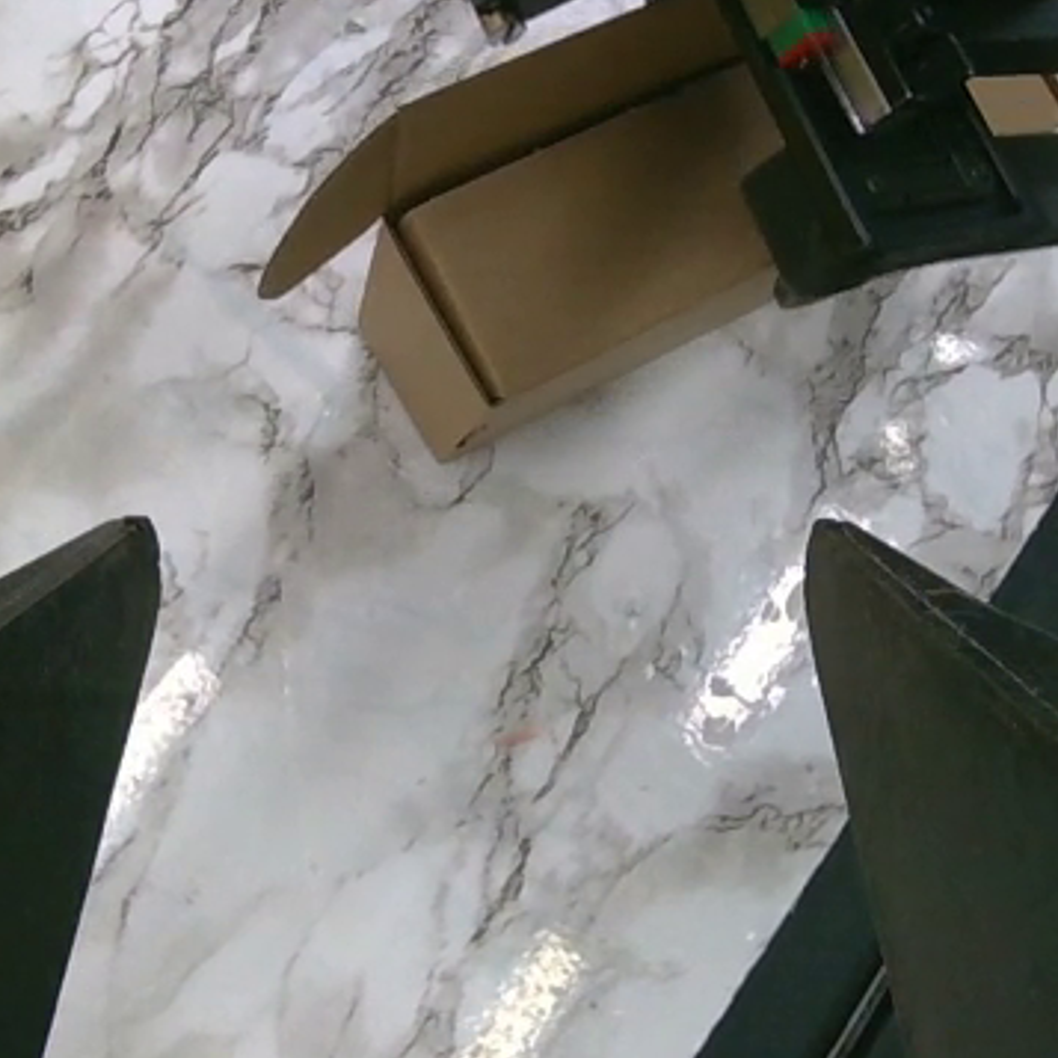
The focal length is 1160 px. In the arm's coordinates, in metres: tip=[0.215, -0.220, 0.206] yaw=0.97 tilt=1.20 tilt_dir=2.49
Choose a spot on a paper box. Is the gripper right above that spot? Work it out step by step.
Paper box: pixel (579, 259)
Where the gripper would land: (414, 679)
Gap right in the picture ≈ 0.031 m
Gap up in the picture ≈ 0.087 m
Picture right, in the arm's axes = (cos(yaw), sin(yaw)) = (cos(0.97), sin(0.97)) = (0.565, 0.825)
Picture up, in the arm's axes = (-sin(yaw), cos(yaw)) = (-0.825, 0.565)
Move = gap right × picture right + gap up × picture up = 0.031 × (0.565, 0.825) + 0.087 × (-0.825, 0.565) = (-0.054, 0.075) m
Target = tip + move = (0.215, -0.220) + (-0.054, 0.075) = (0.161, -0.145) m
Length of the move = √((-0.054)² + 0.075²) = 0.092 m
Lined up (within 0.02 m)? 0.092 ≥ 0.02, so no
